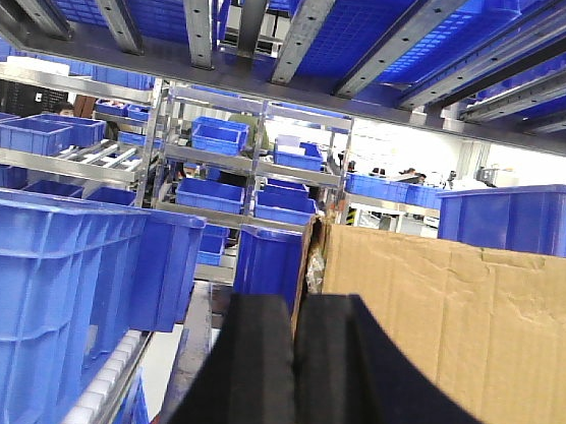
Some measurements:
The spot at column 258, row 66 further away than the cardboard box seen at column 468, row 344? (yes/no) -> yes
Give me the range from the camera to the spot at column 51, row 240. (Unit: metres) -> about 0.305m
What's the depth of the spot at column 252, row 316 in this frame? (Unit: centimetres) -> about 10.4cm
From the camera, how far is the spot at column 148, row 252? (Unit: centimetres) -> about 70.3cm
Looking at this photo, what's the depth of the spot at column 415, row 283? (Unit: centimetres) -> about 42.9cm
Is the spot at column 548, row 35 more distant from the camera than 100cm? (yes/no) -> no
